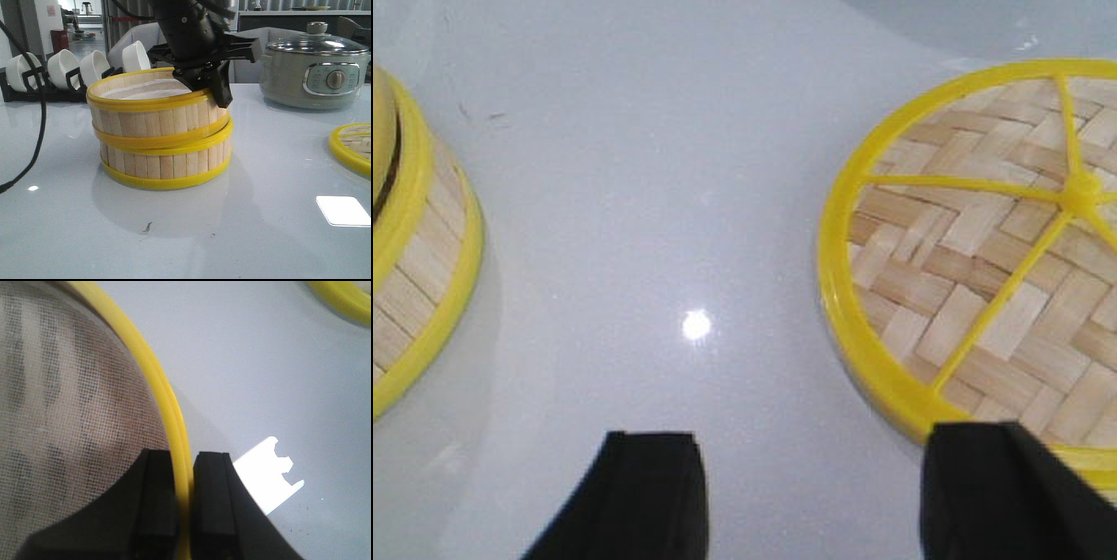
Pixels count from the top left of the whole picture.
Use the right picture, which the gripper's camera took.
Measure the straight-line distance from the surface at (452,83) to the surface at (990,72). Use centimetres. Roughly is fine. about 31cm
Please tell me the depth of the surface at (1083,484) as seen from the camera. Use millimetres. about 87mm
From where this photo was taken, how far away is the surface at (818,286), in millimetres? about 376mm
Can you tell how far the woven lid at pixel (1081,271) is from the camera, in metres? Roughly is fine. about 0.32m
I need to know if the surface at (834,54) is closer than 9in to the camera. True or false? false
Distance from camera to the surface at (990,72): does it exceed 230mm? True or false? true
